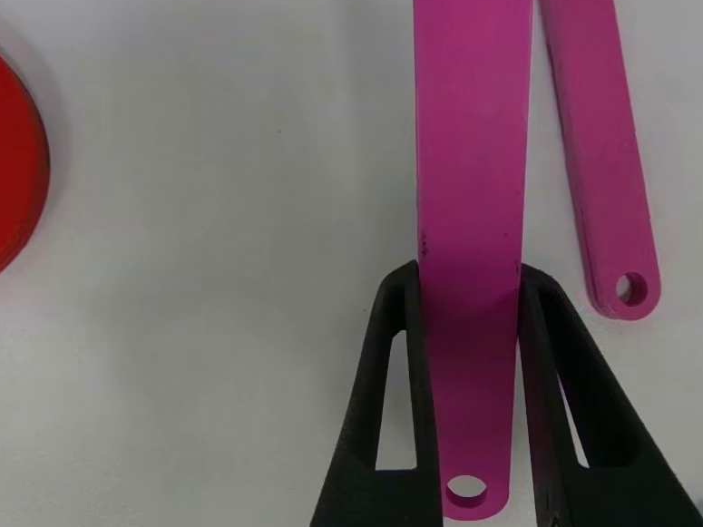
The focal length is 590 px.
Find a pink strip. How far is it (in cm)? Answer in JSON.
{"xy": [472, 19], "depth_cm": 9.6}
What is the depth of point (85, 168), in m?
0.135
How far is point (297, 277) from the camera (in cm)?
14.4
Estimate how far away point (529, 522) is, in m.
0.156
